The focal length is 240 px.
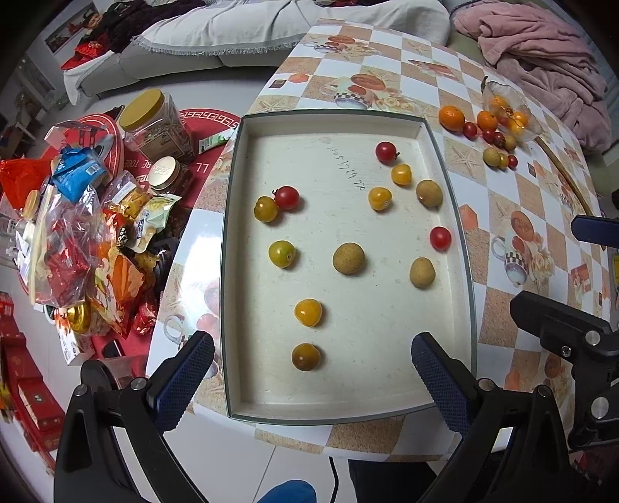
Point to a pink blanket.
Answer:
[542, 58]

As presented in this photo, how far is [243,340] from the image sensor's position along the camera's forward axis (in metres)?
0.195

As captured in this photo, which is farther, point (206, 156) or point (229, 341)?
point (206, 156)

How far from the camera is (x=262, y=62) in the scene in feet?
2.659

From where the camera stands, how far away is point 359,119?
22.8 cm

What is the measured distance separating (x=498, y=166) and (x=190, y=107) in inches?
54.60

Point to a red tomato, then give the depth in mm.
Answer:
(386, 152), 219 mm

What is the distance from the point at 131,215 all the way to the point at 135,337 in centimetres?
24.7

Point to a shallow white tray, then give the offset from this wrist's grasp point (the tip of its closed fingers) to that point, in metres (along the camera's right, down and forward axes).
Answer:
(348, 402), offset (0.033, 0.087, 0.052)

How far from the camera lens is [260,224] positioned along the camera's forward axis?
220 mm

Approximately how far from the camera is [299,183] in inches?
9.02

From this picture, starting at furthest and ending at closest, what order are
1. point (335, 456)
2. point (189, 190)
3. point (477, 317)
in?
1. point (189, 190)
2. point (477, 317)
3. point (335, 456)

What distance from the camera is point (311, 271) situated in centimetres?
20.8

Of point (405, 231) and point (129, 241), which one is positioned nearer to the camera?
point (405, 231)

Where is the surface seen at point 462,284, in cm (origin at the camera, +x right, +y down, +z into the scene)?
(13.7, 1.8, 18.6)

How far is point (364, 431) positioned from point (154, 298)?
0.373 m

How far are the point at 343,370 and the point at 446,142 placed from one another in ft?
0.985

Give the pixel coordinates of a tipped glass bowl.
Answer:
(511, 112)

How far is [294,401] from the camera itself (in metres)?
0.184

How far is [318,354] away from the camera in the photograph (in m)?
0.181

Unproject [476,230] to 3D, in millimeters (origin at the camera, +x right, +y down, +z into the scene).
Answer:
(186, -38, 222)

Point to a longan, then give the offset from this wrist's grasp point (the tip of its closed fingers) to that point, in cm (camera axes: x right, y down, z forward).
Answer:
(348, 258), offset (3.0, -3.9, 5.9)
